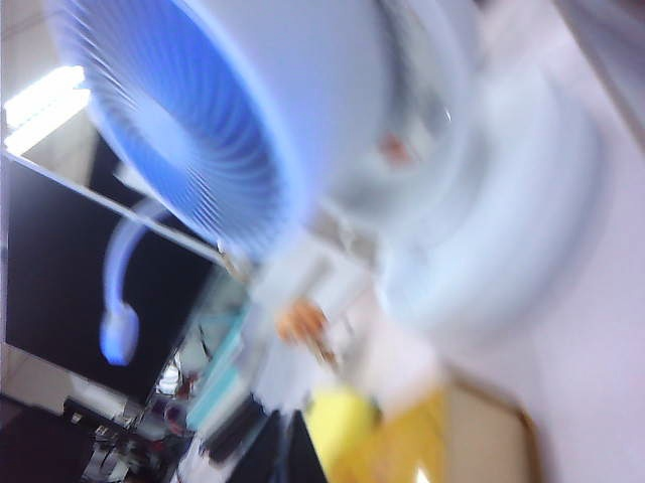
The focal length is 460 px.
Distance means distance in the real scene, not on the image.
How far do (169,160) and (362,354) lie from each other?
310mm

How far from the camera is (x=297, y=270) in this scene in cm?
62.7

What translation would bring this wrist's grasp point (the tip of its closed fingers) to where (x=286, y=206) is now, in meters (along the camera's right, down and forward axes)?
(-0.015, -0.057, 0.171)

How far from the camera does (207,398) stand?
801 mm

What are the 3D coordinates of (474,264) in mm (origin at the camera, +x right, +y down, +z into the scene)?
(89, 15, 281)

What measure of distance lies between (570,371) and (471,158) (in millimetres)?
142

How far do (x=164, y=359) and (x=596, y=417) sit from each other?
30.73 inches

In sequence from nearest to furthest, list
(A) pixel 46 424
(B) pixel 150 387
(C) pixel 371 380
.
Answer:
(C) pixel 371 380 → (B) pixel 150 387 → (A) pixel 46 424

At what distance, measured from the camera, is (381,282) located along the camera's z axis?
41.4 centimetres

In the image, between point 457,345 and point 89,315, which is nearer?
point 457,345

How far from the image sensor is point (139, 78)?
27.1cm

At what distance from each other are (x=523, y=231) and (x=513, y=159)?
57 mm

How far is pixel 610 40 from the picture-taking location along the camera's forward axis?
1.244 ft

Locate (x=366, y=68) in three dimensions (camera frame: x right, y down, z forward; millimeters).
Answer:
(21, -96, 257)

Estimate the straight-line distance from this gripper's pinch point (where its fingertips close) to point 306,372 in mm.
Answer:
597

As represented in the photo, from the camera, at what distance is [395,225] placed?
36.5 cm

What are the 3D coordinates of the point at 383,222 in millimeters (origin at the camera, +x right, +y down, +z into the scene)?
(46, -14, 380)

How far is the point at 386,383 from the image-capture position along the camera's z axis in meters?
0.429

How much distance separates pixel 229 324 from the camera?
94.1cm

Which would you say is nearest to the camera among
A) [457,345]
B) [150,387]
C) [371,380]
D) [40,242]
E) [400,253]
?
[457,345]

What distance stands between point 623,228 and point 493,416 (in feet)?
0.411

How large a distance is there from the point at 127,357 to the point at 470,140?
0.452m

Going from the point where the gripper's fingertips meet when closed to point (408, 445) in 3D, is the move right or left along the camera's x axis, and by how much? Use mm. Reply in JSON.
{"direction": "right", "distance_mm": 49}

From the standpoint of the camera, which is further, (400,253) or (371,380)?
(371,380)

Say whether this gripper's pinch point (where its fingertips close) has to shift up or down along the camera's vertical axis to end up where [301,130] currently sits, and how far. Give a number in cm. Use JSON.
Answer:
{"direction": "up", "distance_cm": 9.4}

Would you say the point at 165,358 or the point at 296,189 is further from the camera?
the point at 165,358

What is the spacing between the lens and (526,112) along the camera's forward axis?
30.6cm
